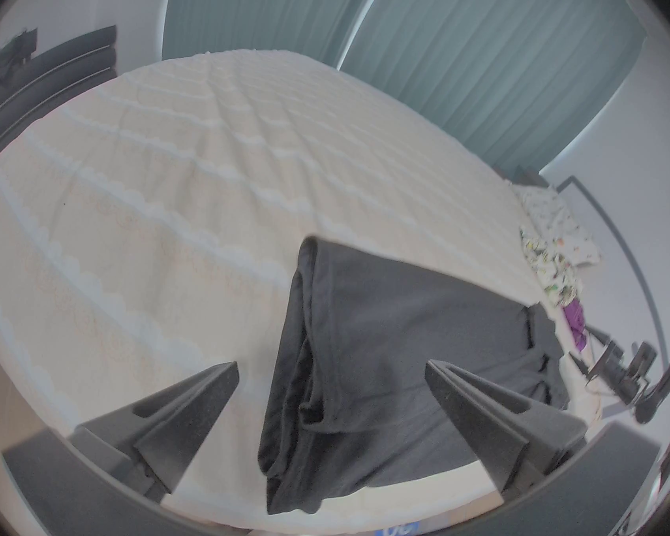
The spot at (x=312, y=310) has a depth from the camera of 13.7cm.
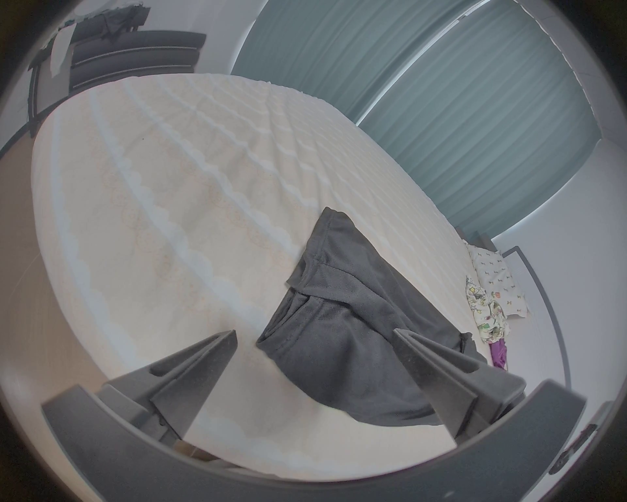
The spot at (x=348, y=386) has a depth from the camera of 11.8cm.
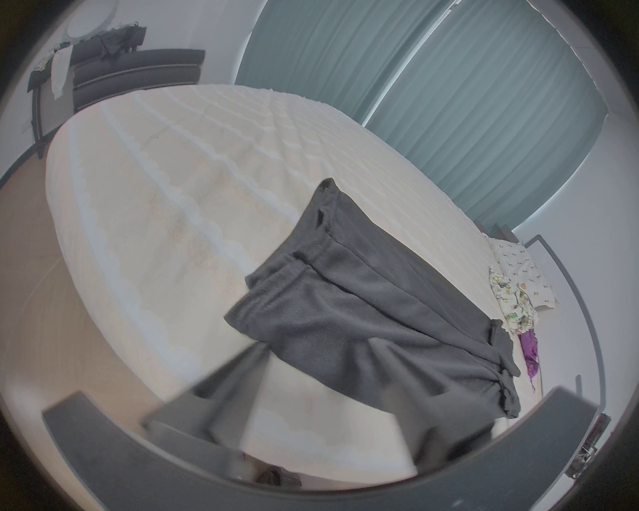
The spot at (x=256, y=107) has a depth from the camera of 34.6cm.
